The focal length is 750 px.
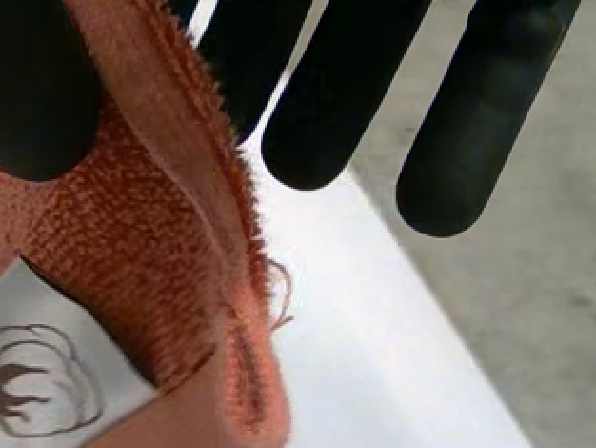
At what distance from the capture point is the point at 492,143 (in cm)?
12.2

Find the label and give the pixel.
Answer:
(29, 387)

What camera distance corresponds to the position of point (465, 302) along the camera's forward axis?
2.333 feet

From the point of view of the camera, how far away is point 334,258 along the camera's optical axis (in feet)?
1.990

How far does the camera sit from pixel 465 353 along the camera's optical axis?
0.706 m

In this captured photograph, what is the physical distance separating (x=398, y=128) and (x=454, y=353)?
208 mm

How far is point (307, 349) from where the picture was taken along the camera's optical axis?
19.86 inches

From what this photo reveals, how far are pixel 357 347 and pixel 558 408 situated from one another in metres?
0.243

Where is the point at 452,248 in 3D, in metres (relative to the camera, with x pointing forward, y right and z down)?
(0.707, 0.139, 0.022)

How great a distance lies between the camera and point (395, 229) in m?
0.723

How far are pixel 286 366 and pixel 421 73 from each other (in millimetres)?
331

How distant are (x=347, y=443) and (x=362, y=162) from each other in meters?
0.317

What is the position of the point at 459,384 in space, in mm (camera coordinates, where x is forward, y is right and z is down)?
(660, 136, 136)

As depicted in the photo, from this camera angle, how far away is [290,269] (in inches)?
21.40

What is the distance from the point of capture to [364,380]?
53.9 centimetres
